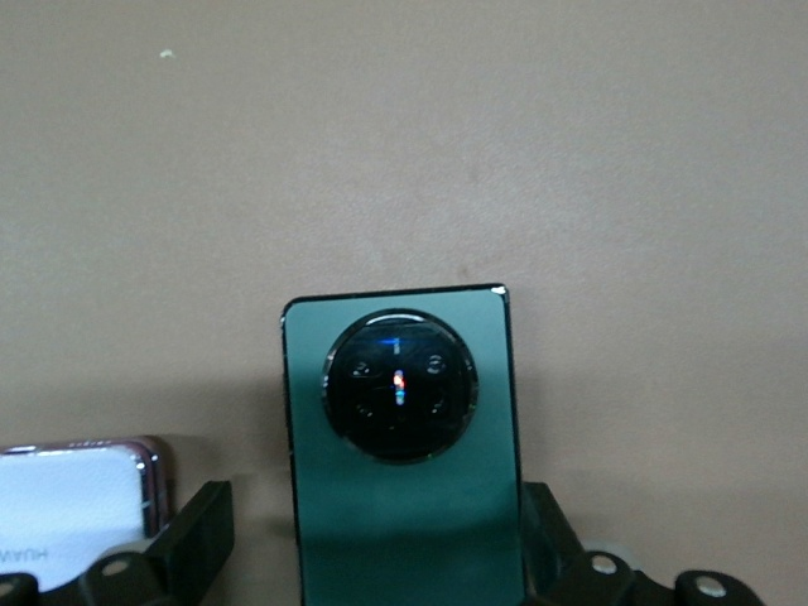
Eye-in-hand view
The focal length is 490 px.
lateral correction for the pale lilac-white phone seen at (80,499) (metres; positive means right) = -0.085
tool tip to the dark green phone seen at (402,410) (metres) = 0.037
